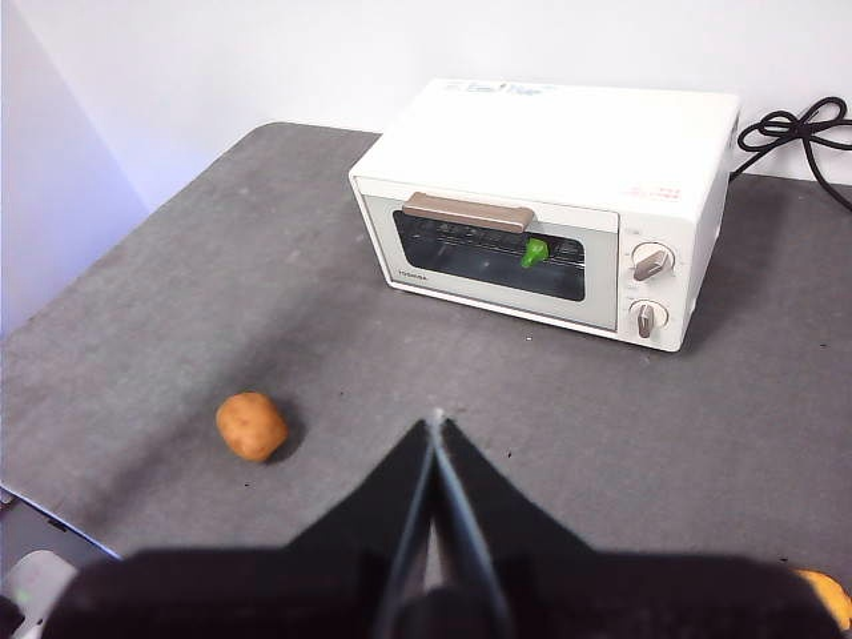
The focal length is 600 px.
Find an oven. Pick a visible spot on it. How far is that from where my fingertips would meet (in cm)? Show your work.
Where the fingertips would meet: pixel (436, 433), depth: about 13.4 cm
Oven: pixel (547, 199), depth: about 55.6 cm
Forward = object depth - fingertip depth = 55.6 - 13.4 = 42.2 cm
Right of the fingertips: about 10.3 cm
Down from the fingertips: about -13.6 cm
Distance = sqrt(forward^2 + right^2 + down^2) = sqrt(42.2^2 + 10.3^2 + (-13.6)^2) = 45.5 cm
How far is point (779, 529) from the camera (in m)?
0.515
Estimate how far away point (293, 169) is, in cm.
106.5
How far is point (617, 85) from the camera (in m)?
0.840
